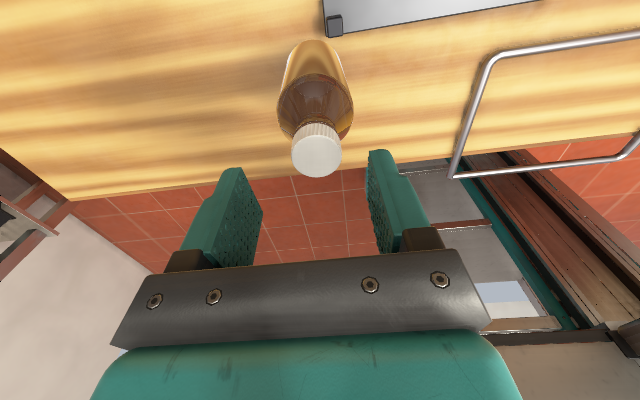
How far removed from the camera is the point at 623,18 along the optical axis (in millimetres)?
245

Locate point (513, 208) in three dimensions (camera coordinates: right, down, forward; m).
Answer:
(0.523, 0.023, 0.622)

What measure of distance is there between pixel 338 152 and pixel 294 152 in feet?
0.093

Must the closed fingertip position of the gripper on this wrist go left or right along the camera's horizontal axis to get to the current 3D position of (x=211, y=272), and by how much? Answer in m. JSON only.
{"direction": "left", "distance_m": 0.027}

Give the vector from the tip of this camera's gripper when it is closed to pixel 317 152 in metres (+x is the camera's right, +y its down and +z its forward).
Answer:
(0.004, -0.022, 0.018)

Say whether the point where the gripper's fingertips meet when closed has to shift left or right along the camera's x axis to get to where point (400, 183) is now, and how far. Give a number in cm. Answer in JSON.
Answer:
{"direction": "right", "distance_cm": 3.9}

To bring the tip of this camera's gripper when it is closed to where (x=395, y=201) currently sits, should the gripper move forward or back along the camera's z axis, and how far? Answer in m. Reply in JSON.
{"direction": "back", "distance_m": 0.043}

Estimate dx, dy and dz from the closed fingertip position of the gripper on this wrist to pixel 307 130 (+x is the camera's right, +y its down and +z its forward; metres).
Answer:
(-0.002, -0.036, 0.015)

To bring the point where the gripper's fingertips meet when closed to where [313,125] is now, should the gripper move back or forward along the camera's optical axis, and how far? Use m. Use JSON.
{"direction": "forward", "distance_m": 0.018}

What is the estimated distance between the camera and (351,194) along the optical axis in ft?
4.778

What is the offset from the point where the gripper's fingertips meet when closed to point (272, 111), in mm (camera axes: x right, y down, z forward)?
(-59, -113, 183)

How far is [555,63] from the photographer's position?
10.84 inches

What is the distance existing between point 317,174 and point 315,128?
1.25 inches

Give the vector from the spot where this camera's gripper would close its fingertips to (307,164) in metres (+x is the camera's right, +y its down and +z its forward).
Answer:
(-0.003, -0.016, 0.024)

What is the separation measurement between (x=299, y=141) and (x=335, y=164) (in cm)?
2.9

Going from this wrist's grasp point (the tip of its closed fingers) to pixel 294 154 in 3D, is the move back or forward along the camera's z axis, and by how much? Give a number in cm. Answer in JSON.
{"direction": "forward", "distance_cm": 1.8}

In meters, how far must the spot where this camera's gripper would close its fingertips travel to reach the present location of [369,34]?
0.221

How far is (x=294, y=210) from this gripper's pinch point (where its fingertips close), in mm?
1440

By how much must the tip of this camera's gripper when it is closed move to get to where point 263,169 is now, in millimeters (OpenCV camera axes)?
(-89, -43, 254)

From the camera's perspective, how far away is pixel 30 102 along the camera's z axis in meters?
0.303
